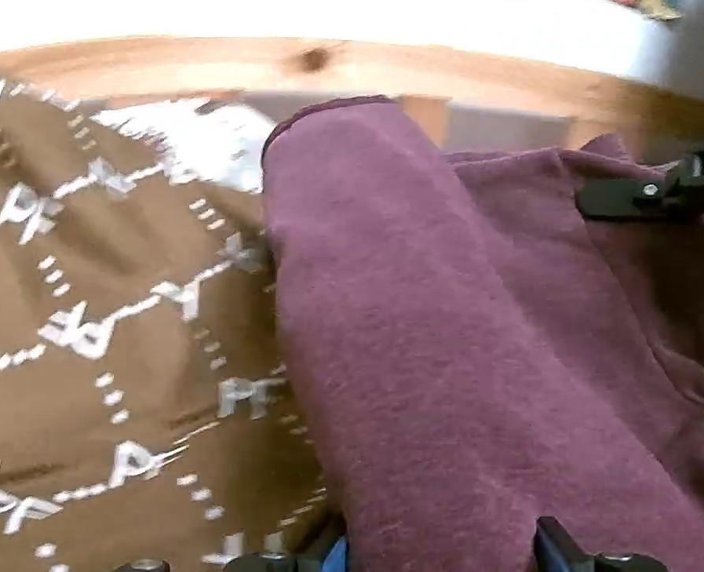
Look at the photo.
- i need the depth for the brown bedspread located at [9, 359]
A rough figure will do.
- 24 cm.
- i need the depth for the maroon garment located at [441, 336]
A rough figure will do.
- 17 cm.
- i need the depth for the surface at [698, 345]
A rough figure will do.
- 21 cm.
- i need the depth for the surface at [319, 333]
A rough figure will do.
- 18 cm.
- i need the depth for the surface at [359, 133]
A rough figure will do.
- 25 cm.
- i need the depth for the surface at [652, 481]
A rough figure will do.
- 15 cm.
